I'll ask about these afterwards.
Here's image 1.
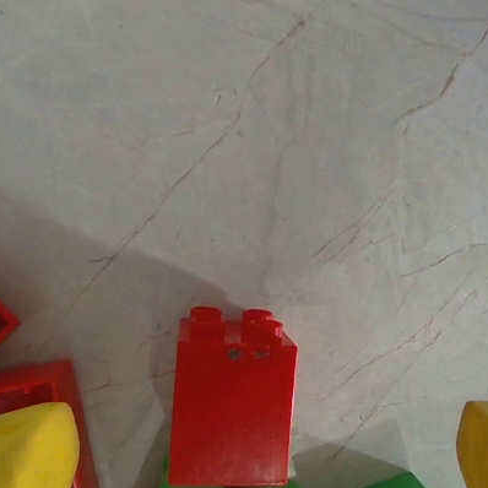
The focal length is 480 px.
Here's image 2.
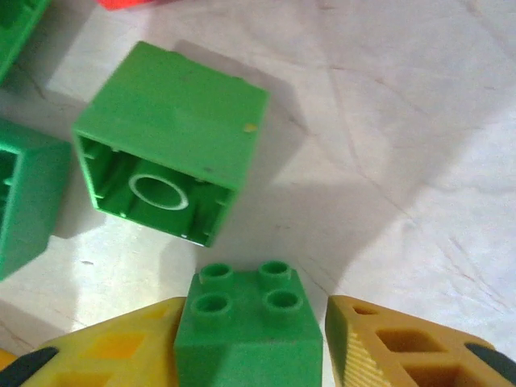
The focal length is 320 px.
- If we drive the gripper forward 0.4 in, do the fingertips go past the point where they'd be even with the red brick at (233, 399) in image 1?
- No
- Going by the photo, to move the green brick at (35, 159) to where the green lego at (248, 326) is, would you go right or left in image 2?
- Right
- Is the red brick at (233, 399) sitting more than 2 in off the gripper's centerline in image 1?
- No
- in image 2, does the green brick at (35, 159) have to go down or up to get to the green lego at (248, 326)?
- Down
